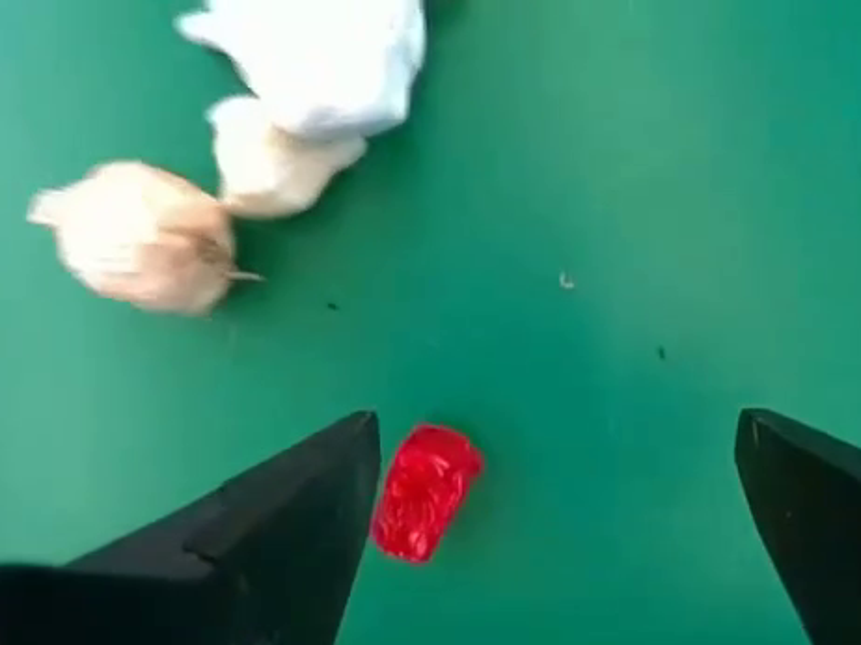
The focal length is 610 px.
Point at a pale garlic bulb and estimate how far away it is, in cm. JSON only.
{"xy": [146, 239], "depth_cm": 15.6}
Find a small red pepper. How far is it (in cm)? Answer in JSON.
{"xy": [435, 468], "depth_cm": 16.0}
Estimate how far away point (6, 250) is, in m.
0.194
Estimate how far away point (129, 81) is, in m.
0.189
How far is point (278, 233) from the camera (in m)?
0.185
